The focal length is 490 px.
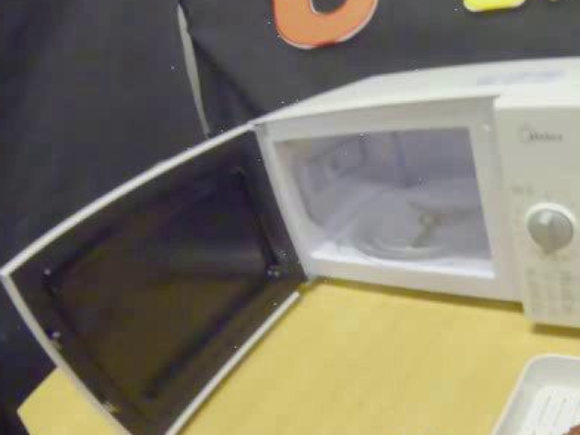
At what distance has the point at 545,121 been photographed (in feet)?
1.00

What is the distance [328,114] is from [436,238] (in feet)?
0.70

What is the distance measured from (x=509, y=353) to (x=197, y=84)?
1036mm

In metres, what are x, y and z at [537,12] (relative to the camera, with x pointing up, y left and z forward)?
(0.413, -0.368, 0.662)

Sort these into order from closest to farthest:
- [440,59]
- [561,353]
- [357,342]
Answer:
[561,353] < [357,342] < [440,59]

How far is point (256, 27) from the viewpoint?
1026 millimetres

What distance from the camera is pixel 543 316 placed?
1.257ft

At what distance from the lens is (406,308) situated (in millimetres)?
511

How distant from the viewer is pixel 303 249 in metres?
0.61

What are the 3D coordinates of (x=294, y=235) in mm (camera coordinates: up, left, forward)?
(-25, -6, 601)

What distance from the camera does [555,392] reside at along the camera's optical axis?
293 millimetres

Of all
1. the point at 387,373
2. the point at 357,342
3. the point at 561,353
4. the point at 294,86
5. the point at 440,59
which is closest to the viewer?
the point at 561,353

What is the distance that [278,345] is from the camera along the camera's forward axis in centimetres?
53.1

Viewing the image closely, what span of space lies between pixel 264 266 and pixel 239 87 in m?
0.68

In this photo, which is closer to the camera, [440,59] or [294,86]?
[440,59]

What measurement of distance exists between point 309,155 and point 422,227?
180mm

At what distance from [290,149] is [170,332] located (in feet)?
0.89

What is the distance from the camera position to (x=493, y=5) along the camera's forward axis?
714 millimetres

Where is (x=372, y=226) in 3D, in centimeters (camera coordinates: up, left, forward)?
(-1.4, -11.1, 62.3)

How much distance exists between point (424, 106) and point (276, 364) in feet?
1.09

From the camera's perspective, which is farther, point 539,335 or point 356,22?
point 356,22

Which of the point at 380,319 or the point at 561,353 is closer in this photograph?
the point at 561,353

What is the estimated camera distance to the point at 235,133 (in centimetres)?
54.3
